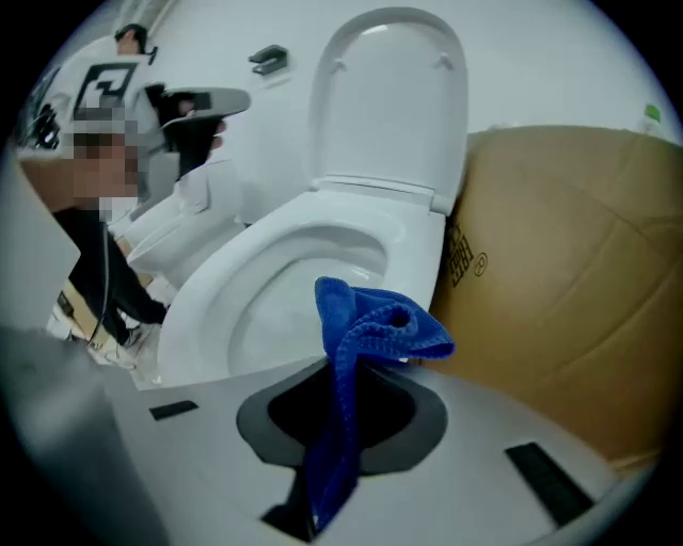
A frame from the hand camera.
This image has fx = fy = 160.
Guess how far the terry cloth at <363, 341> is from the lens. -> 9.4 centimeters.
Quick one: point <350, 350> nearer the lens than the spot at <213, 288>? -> Yes.
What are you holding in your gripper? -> I am holding a blue cloth.
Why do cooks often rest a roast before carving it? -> Resting helps the meat keep its juices when it is cut.
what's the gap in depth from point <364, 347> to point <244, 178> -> 83.3 centimeters.
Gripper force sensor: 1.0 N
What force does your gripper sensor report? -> The gripper force sensor reports 1.0 N.
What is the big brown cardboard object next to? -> It is next to the white toilet with the raised lid.
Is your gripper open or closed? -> Closed, on something.
